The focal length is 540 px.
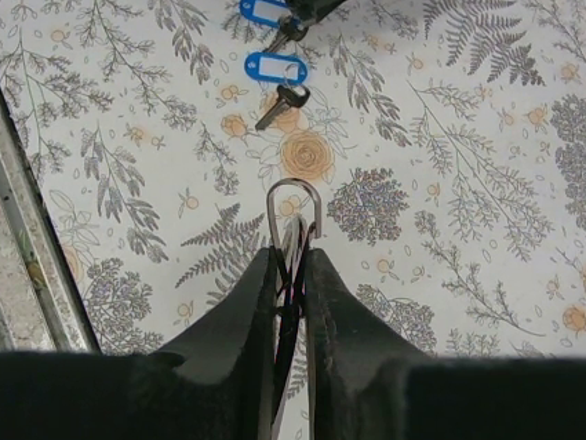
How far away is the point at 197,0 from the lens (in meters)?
0.41

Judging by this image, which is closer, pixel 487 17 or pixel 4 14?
pixel 4 14

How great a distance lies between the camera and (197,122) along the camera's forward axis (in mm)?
391

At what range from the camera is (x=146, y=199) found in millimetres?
372

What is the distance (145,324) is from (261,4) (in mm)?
256

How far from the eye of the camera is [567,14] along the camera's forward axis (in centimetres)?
47.5

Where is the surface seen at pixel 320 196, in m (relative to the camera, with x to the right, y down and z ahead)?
(0.020, -0.017, 0.395)

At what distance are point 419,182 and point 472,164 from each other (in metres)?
0.05

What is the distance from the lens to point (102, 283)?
0.35m

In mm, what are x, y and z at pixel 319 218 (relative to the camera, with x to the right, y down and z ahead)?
(18, -1, 381)

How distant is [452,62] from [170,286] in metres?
0.29

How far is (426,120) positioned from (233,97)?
153 mm

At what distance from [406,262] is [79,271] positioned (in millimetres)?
226

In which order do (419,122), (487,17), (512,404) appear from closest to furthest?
(512,404), (419,122), (487,17)

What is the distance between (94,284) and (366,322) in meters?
0.30

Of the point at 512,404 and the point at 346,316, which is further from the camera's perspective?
the point at 346,316

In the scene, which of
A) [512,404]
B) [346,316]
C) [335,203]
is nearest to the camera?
[512,404]

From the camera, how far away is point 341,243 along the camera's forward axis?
0.39 m

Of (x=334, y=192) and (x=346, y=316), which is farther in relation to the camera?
(x=334, y=192)

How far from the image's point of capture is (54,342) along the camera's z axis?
343mm

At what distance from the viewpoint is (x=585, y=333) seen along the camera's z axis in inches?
16.09

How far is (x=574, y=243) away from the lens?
1.391 feet

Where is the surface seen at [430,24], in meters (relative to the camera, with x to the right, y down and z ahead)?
(0.116, -0.165, 0.446)
